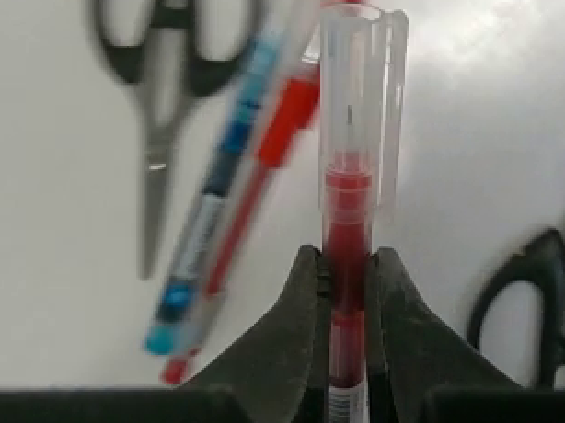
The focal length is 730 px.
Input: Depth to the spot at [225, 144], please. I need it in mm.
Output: Approximately 237 mm.
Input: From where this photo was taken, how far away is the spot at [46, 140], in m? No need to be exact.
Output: Roughly 0.26 m.
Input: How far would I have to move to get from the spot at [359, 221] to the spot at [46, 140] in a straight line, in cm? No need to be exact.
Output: I get 16 cm.
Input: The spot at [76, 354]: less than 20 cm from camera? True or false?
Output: false
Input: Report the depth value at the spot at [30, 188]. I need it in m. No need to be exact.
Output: The depth is 0.26 m.
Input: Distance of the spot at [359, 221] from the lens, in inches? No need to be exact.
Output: Estimated at 5 in.
